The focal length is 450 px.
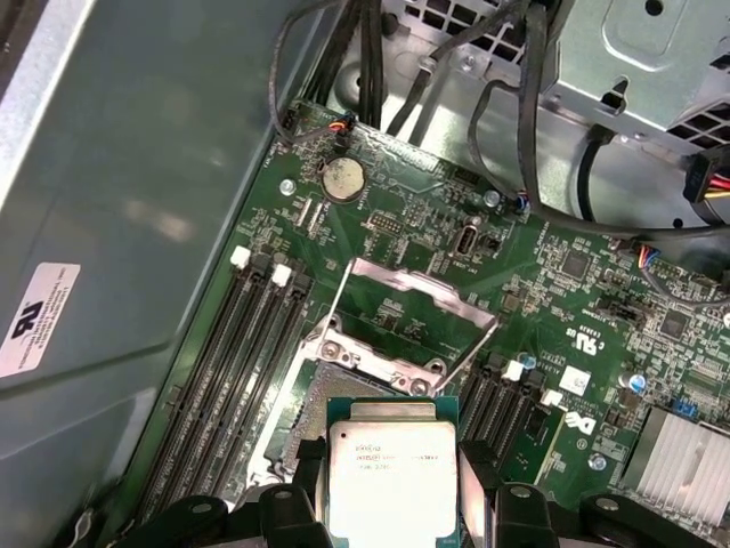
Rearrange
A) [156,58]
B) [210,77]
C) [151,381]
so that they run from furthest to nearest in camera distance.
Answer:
1. [151,381]
2. [210,77]
3. [156,58]

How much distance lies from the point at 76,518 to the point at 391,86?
0.260 meters

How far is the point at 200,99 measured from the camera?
14.2 centimetres

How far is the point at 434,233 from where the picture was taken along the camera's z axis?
0.223 m

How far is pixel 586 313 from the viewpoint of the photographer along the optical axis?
0.223 meters

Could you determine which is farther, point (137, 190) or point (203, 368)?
point (203, 368)

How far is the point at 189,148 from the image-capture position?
5.88 inches

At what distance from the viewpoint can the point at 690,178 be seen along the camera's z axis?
0.196 metres

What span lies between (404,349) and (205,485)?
11.7cm

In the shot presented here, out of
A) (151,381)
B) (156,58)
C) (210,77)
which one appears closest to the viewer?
(156,58)

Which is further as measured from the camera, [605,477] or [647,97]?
[605,477]

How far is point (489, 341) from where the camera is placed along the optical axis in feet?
0.723

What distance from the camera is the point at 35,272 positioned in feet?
0.337

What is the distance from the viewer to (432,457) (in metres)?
0.147

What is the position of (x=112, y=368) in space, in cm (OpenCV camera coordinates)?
(-9.3, 3.2, 16.4)

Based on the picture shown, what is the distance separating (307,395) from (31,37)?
0.176 meters

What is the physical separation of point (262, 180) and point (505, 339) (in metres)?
0.143

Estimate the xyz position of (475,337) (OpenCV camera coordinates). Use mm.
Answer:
(54, 28, 222)

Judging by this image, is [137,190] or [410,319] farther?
[410,319]

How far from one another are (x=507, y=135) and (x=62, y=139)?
207mm

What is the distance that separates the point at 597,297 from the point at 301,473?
0.172 m

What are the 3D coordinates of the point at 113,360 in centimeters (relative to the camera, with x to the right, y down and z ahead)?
(-9.1, 2.9, 16.2)

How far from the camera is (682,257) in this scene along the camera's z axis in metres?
0.235
